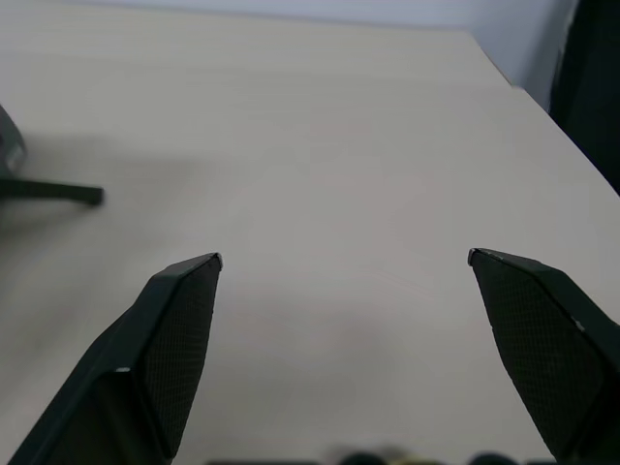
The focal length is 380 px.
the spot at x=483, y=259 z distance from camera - 96 mm
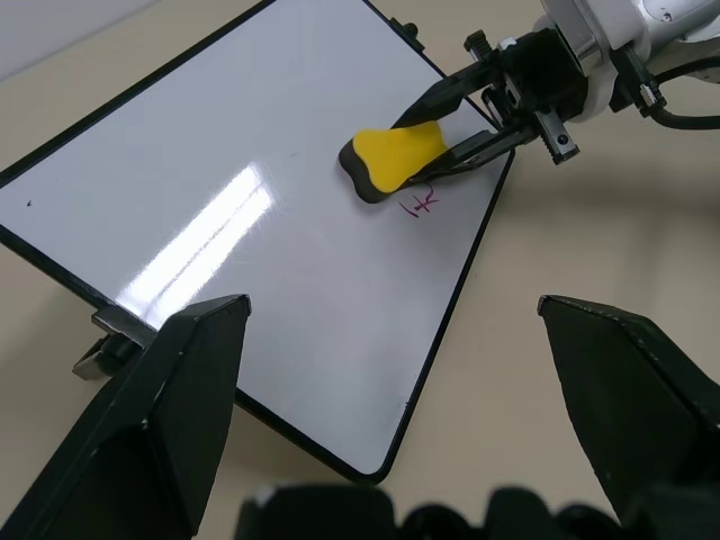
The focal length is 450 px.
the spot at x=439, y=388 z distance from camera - 232 mm
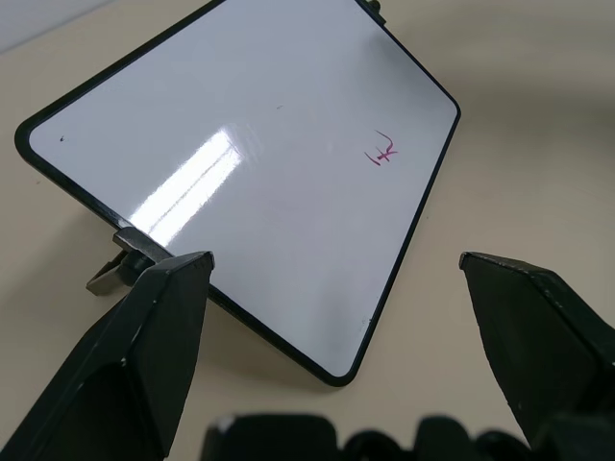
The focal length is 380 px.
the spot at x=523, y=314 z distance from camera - 76 mm
